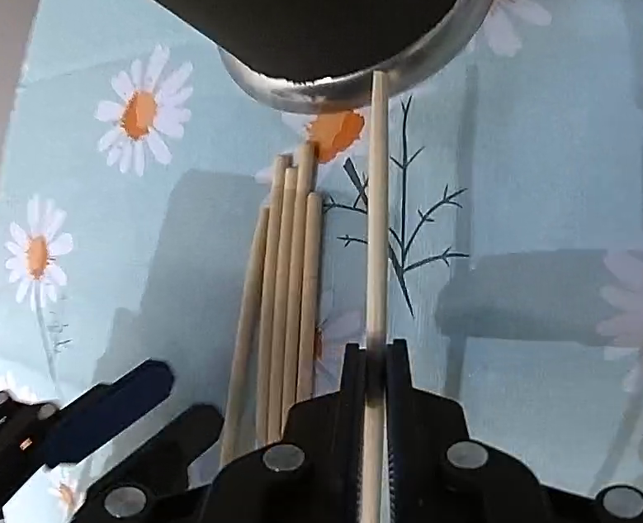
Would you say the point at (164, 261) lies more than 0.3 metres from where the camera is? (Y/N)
N.
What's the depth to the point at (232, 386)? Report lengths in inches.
7.5 inches.
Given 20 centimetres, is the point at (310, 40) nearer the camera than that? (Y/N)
Y.
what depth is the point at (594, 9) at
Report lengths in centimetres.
14.1 centimetres.
